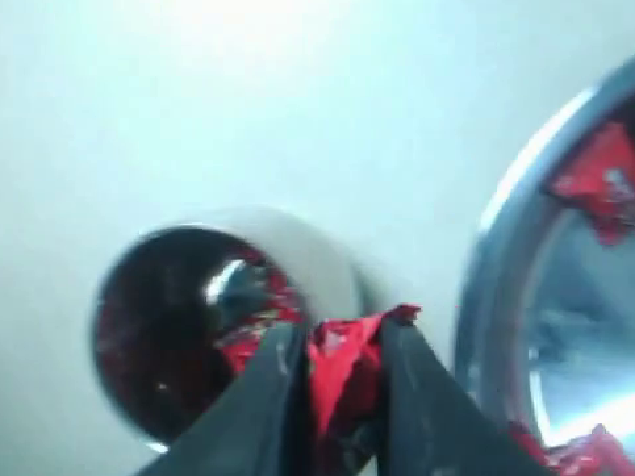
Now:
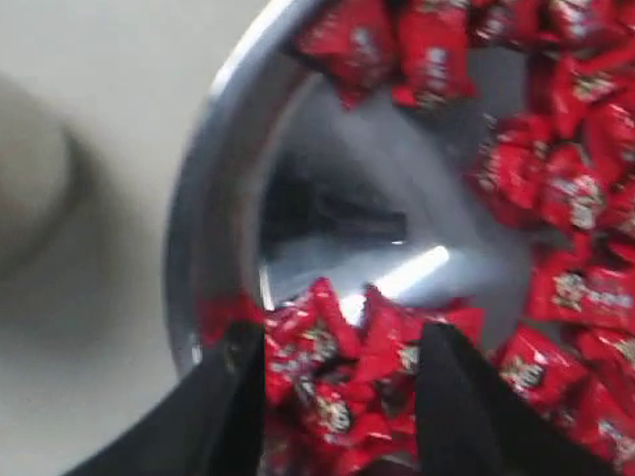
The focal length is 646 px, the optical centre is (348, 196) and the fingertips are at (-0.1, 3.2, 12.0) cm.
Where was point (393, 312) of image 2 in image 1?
out of view
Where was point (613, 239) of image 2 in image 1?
out of view
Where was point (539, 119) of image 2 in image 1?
out of view
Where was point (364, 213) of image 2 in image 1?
[633, 349]
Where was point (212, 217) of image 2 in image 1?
[490, 350]
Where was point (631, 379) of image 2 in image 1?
out of view
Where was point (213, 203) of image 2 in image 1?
[491, 336]
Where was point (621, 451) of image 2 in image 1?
out of view
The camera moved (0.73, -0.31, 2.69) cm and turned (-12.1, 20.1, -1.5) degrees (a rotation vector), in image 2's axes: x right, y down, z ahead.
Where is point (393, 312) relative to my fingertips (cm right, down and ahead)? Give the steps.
Same point in image 1: out of view, so can't triangulate
Estimated depth ≈ 22.0 cm
Right of the camera = (x - centre x) * depth / focal length = (393 - 348) * 22.0 / 646 = 1.5 cm
Down from the camera = (y - centre y) * depth / focal length = (312 - 196) * 22.0 / 646 = 4.0 cm
Offset = (right, down, depth) - fingertips = (1.5, 4.0, 22.0) - (-0.1, 3.2, 12.0) = (1.6, 0.8, 10.0) cm
Between the fingers? no
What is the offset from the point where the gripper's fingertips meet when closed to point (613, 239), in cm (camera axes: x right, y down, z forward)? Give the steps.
Same point in image 1: out of view, so can't triangulate
Estimated depth ≈ 23.1 cm
Right of the camera = (x - centre x) * depth / focal length = (613 - 348) * 23.1 / 646 = 9.5 cm
Down from the camera = (y - centre y) * depth / focal length = (239 - 196) * 23.1 / 646 = 1.5 cm
Offset = (right, down, depth) - fingertips = (9.5, 1.5, 23.1) - (-0.1, 3.2, 12.0) = (9.6, -1.7, 11.1) cm
Between the fingers? no
